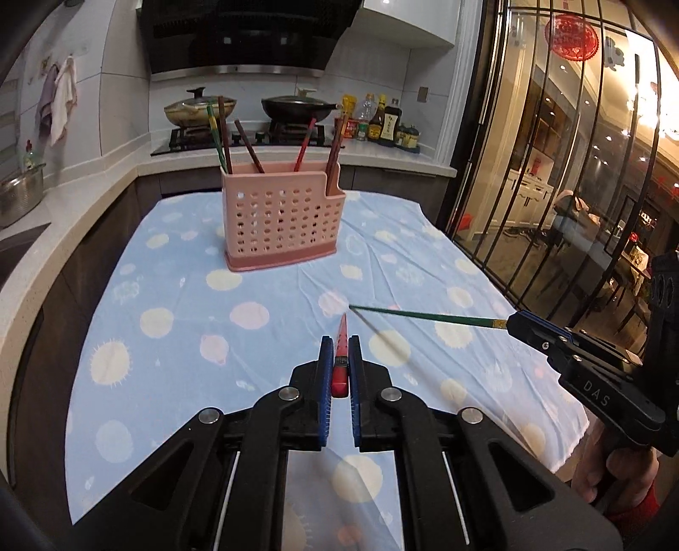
Query: camera to the point at (189, 197) distance pls
Result: 532 mm.
Query: Identify the one closer to the camera: the point at (371, 471) or the point at (364, 124).
Result: The point at (371, 471).
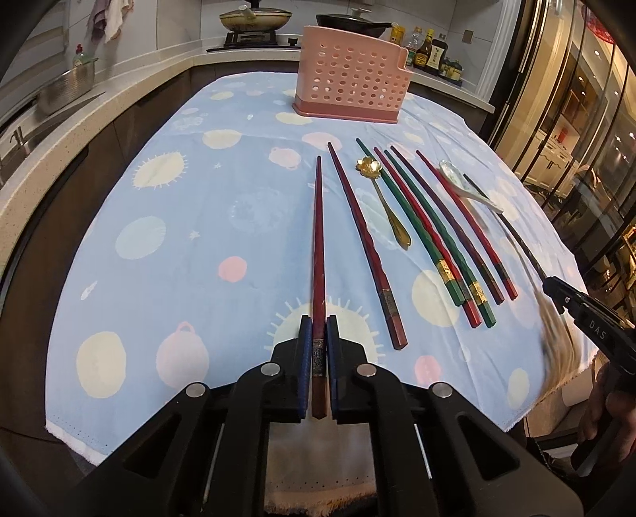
Query: camera to the point at (378, 162) distance pls
Result: 248 mm.
Query: Identify the one closer to the camera: the point at (503, 251) or the point at (231, 333).
Result: The point at (231, 333).
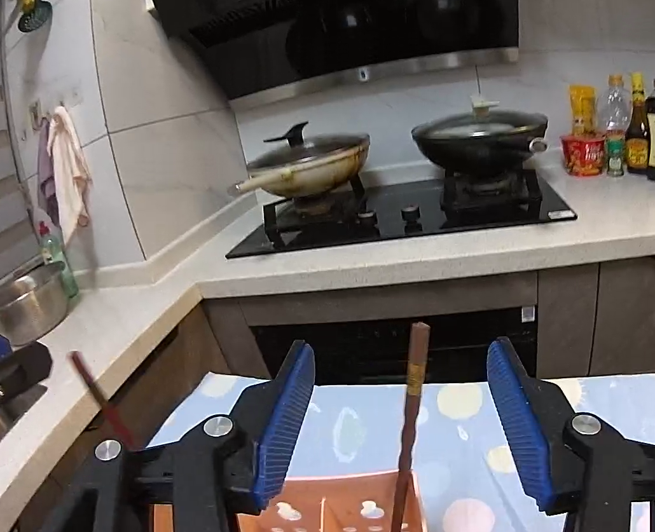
Query: camera to the point at (654, 275) distance pls
Result: 544 mm.
Query: Identify the one closer to the camera: the point at (604, 281) or the point at (612, 446).
Result: The point at (612, 446).
